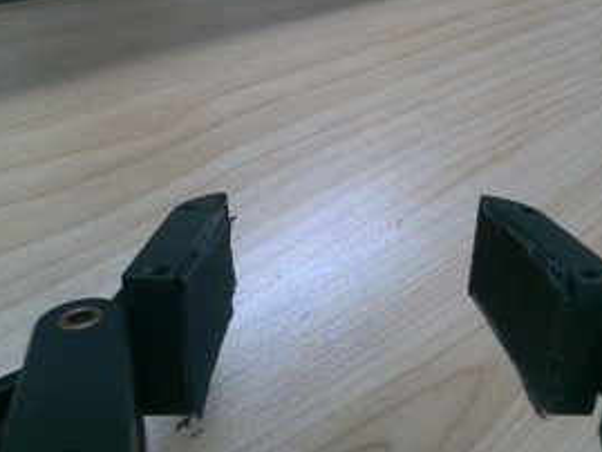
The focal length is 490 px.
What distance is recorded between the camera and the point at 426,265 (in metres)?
0.16

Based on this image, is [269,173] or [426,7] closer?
[269,173]

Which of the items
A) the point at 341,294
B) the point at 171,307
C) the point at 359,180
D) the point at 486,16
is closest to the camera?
the point at 171,307

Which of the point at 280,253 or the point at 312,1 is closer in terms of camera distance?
the point at 280,253

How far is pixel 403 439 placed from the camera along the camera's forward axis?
0.428ft

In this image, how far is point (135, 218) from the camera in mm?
149

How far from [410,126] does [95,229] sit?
0.406ft

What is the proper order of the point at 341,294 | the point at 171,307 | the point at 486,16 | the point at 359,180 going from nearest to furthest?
the point at 171,307 → the point at 341,294 → the point at 359,180 → the point at 486,16

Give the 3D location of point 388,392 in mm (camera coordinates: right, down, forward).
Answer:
(25, 48, 137)

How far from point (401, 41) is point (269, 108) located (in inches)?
3.21

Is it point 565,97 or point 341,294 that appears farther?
point 565,97

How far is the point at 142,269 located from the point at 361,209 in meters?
0.10

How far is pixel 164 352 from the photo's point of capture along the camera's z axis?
7.9 centimetres

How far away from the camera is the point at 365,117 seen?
0.19m

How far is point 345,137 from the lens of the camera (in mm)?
185

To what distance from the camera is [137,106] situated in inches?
6.74

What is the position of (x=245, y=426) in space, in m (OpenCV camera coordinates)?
(-0.014, 0.052, 0.124)

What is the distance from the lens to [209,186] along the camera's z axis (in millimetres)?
160

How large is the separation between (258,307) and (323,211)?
0.137ft

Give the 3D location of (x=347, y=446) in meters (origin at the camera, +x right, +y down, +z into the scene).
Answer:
(0.013, 0.059, 0.127)

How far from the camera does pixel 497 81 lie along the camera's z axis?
0.23 m

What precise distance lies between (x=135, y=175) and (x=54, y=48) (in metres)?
0.06

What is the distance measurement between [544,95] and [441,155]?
7.9 cm
